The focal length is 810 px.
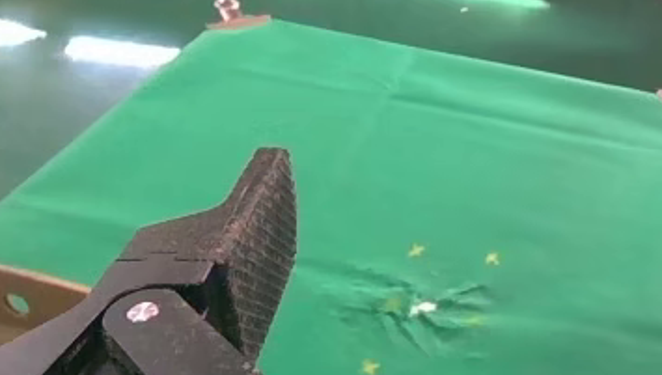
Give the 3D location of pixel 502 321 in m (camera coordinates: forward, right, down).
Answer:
(0.608, 0.130, 0.102)

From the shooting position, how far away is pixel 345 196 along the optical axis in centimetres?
74.0

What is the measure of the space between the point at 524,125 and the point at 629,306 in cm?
26.1

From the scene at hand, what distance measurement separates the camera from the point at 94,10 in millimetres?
2611

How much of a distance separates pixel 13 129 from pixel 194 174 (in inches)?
57.66

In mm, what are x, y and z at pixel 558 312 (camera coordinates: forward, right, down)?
(610, 175, 97)

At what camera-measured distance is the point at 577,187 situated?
730 mm

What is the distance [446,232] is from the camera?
69.1 centimetres

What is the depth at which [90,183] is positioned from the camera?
0.777 meters

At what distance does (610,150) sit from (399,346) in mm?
323

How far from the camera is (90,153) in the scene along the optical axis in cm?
81.6

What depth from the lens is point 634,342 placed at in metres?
0.582

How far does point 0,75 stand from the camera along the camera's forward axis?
2321 mm

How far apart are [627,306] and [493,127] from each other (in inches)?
10.41

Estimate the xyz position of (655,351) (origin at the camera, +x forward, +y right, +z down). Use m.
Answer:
(0.572, 0.238, 0.123)

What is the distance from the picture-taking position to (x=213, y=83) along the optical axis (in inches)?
35.85
